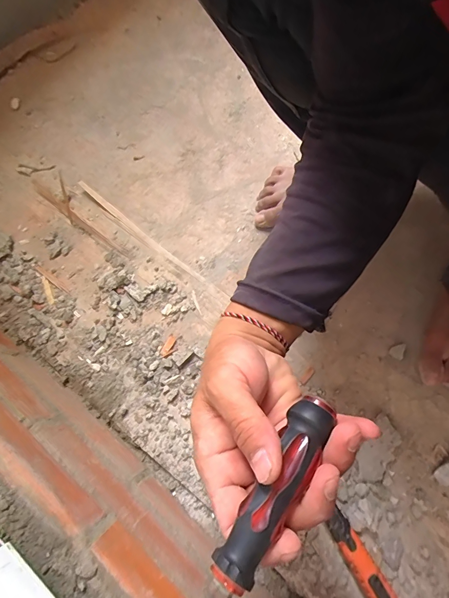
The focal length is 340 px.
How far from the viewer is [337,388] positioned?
0.477 meters

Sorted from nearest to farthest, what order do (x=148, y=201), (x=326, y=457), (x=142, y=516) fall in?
(x=326, y=457), (x=142, y=516), (x=148, y=201)

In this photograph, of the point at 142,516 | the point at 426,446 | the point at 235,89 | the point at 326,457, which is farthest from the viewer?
the point at 235,89

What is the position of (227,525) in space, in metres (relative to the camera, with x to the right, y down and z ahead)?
(0.002, 0.124, 0.188)

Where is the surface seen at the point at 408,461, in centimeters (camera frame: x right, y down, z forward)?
(24.1, 21.2, 44.7)

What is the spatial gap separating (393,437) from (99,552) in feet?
1.182

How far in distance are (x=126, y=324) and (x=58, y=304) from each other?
11.0 centimetres

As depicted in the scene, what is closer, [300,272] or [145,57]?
[300,272]

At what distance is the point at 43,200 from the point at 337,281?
49.2cm

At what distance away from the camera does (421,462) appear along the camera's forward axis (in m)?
0.445

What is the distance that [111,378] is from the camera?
49.0cm

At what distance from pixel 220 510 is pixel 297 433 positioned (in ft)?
0.201

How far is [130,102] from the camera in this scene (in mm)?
602

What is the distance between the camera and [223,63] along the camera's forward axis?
628 mm

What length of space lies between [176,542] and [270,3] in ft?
1.640

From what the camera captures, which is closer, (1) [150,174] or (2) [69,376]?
(2) [69,376]

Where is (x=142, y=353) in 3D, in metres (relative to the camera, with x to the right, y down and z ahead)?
(-0.119, 0.079, 0.497)

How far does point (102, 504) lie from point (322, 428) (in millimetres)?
249

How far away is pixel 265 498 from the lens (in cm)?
17.2

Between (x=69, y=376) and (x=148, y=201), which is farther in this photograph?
(x=148, y=201)

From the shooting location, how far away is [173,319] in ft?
1.667

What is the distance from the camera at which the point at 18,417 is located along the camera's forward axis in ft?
1.149

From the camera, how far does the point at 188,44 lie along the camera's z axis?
0.622m
